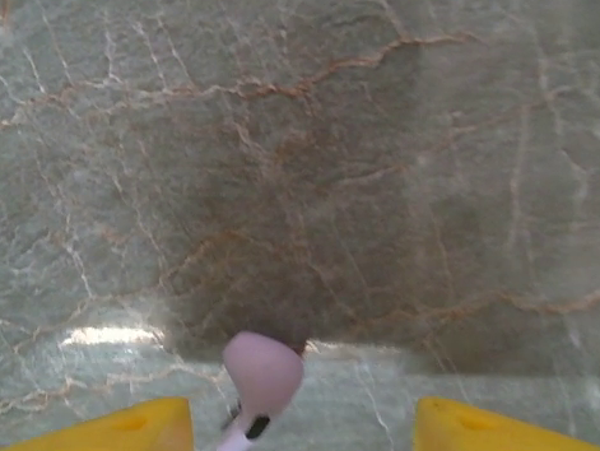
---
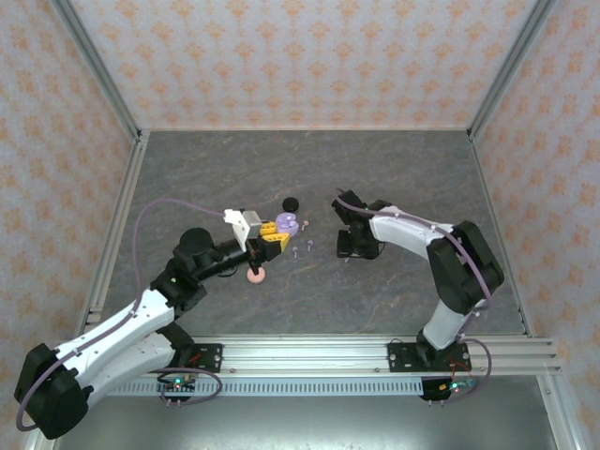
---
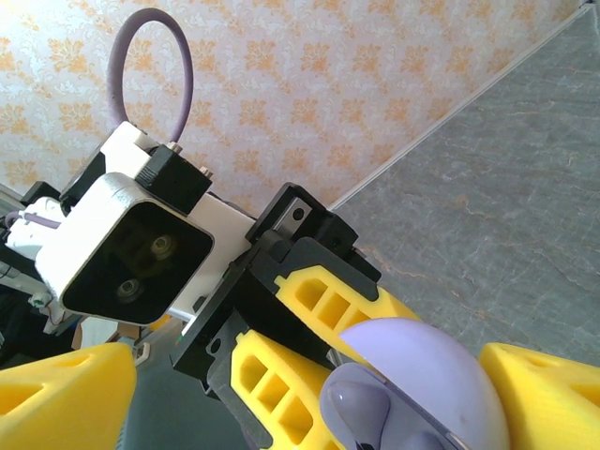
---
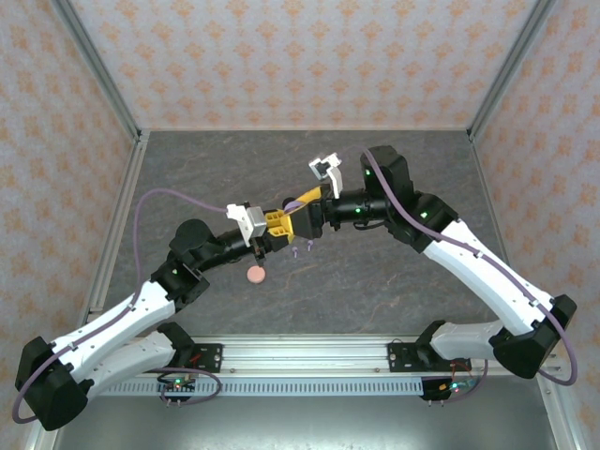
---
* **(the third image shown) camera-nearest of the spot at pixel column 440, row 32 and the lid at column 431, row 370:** lid at column 431, row 370
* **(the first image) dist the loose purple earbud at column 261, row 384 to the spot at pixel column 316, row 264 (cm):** 2.5
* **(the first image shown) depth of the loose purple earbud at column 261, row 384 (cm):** 9.4
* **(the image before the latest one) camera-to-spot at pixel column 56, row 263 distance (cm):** 11.0
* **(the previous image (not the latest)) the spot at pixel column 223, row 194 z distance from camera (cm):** 72.6
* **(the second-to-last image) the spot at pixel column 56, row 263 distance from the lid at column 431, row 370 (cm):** 11.0
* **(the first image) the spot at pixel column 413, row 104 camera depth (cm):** 8.9
